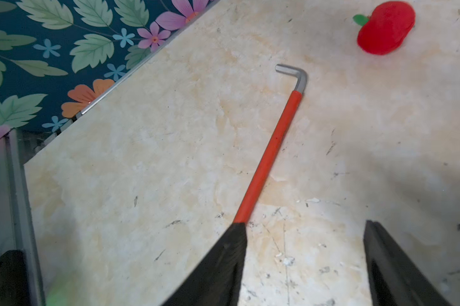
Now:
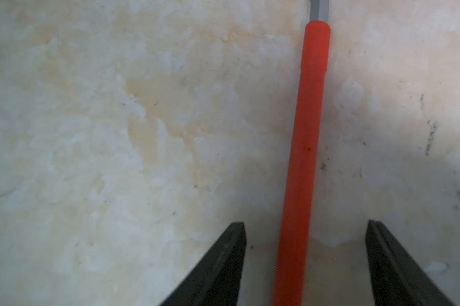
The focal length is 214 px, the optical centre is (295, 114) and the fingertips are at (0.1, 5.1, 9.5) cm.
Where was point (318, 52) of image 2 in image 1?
[293, 103]
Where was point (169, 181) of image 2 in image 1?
[225, 142]
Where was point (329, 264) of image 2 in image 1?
[273, 187]
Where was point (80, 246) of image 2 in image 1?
[189, 158]
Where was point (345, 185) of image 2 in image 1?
[289, 159]
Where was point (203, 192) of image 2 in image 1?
[236, 149]
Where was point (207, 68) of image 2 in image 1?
[251, 101]
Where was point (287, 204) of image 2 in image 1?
[263, 158]
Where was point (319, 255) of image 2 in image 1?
[270, 183]
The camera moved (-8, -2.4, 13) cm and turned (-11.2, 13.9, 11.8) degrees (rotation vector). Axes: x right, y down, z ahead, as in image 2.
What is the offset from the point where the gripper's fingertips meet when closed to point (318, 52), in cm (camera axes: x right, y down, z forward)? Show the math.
Same point in image 1: (293, 103)
Lens distortion: small
Without the rotation = (293, 103) rotated by (11.2, -13.9, -11.8) degrees = (232, 65)
Parallax in x = 232 - 318 = -86 px
Pixels from centre = 232 - 295 = -63 px
Depth = (focal length * move right - pixels from centre * move ahead) / parallax = (214 * (-8) - (-63) * 13) / (-86) = (-1712 - (-819)) / (-86) = -893 / (-86) = 10.4 cm
Right of the camera ~ 1.1 cm
Down from the camera ~ -2.8 cm
Offset = (right, down, depth) - fingertips = (1.1, -2.8, 10.4) - (0.1, 5.1, 9.5) = (1.0, -7.9, 0.9) cm
Would closing now pinch that exact spot? no
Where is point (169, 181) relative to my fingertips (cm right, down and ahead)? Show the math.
Same point in image 1: (225, 142)
Lens distortion: small
Without the rotation = (225, 142) rotated by (11.2, -13.9, -11.8) degrees = (167, 122)
Parallax in y = 122 - 181 = -59 px
Pixels from centre = 122 - 114 = 8 px
Depth = (focal length * move down - pixels from centre * move ahead) / parallax = (214 * (-2.4) - 8 * 13) / (-59) = (-513.6 - 104) / (-59) = -617.6 / (-59) = 10.5 cm
Right of the camera ~ -6.2 cm
Down from the camera ~ 3.1 cm
Offset = (right, down, depth) - fingertips = (-6.2, 3.1, 10.5) - (0.1, 5.1, 9.5) = (-6.3, -2.0, 1.0) cm
Would closing now pinch that exact spot? no
